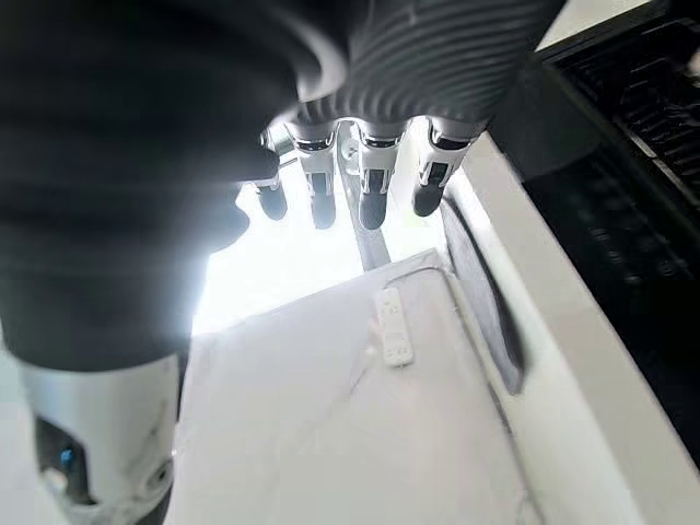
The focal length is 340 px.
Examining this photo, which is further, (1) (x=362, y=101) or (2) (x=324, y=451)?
(2) (x=324, y=451)

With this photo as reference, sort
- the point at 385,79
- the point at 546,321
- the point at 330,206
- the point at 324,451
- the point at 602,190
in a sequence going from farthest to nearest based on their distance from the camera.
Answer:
the point at 324,451 → the point at 602,190 → the point at 546,321 → the point at 330,206 → the point at 385,79

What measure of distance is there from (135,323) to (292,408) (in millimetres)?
908

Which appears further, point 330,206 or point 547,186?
point 547,186

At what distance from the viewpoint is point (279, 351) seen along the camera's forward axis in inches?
38.77

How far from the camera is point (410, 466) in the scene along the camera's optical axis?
758 millimetres

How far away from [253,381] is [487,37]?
3.279ft

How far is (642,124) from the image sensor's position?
38.9cm

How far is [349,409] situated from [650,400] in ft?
2.203

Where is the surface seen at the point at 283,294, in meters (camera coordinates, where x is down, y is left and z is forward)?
(0.049, 0.163, 1.134)

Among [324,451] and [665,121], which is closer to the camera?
[665,121]

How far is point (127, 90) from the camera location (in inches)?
1.70

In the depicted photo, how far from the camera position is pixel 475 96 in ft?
0.267

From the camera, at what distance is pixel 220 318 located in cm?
110.7

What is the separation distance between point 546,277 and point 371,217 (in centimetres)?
20.7

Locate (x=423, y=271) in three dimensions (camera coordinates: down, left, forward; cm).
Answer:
(-2.2, -24.9, 94.8)

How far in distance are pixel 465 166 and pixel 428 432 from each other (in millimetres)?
616

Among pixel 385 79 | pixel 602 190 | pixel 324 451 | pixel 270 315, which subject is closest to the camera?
pixel 385 79

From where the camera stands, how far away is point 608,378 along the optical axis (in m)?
0.264

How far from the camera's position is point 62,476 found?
0.205 ft

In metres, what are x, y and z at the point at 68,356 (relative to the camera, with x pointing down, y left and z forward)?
(0.011, 0.040, 0.052)

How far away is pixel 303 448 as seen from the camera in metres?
0.848

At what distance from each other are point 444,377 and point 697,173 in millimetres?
587
